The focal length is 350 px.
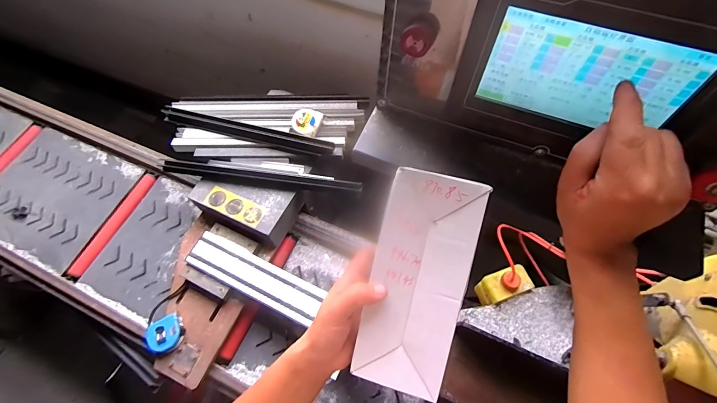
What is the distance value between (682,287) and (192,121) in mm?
1017

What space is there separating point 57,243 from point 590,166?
1150 mm

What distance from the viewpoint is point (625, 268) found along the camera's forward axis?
0.306m

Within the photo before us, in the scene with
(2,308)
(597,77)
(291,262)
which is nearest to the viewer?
(597,77)

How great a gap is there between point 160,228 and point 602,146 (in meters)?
0.942

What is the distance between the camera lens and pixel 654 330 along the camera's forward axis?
1.744ft

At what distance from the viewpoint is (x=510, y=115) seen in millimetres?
355

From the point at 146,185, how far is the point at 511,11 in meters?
0.973

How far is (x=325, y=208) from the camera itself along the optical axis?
1.035 metres

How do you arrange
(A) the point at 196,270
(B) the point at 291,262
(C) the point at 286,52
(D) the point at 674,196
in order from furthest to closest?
(C) the point at 286,52 > (B) the point at 291,262 > (A) the point at 196,270 > (D) the point at 674,196

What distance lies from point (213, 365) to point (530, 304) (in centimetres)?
68.4

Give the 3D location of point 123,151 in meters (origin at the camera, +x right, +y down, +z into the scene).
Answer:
(-0.675, -0.143, 1.008)

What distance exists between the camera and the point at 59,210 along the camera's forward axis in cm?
93.7

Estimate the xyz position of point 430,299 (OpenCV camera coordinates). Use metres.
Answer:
(0.072, 0.098, 0.350)

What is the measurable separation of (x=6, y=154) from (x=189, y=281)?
74.9 cm

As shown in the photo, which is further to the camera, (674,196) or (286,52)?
(286,52)

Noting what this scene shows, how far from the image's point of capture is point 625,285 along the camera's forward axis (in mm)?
302

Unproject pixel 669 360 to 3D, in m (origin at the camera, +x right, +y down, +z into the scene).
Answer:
(0.395, 0.201, 0.444)

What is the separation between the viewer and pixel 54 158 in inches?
40.04

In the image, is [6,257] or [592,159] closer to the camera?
[592,159]

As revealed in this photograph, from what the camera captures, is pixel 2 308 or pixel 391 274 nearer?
pixel 391 274

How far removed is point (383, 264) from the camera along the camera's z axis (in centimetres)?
35.7

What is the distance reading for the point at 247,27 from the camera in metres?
1.082
